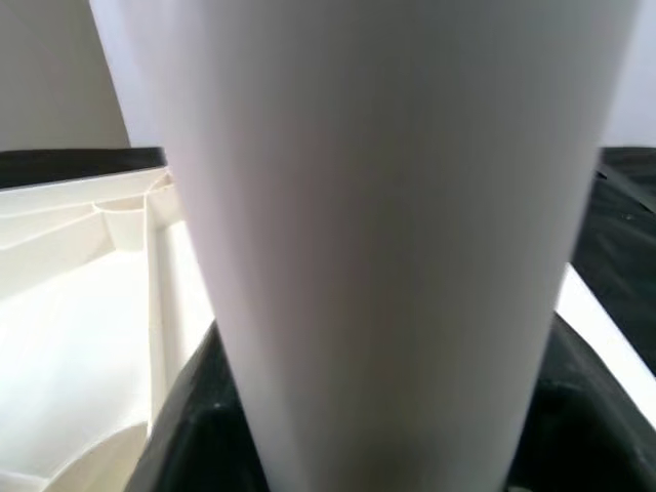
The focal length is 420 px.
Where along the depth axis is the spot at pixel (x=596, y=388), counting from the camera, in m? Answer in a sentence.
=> From the viewpoint of this photo, the spot at pixel (x=596, y=388) is 0.061 m away.
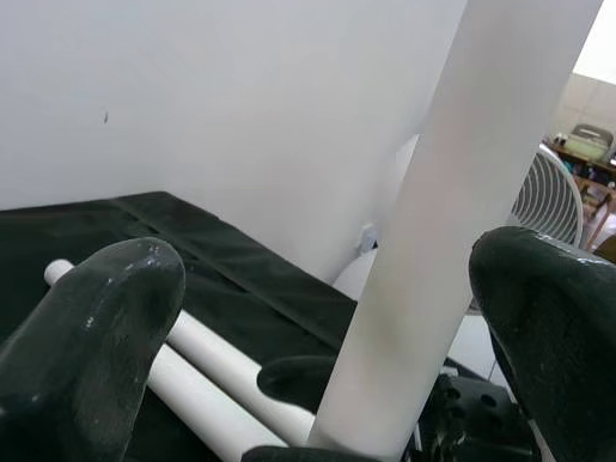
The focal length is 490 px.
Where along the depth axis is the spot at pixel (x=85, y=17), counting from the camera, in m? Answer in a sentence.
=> From the viewpoint of this photo, the spot at pixel (x=85, y=17) is 0.478 m away.
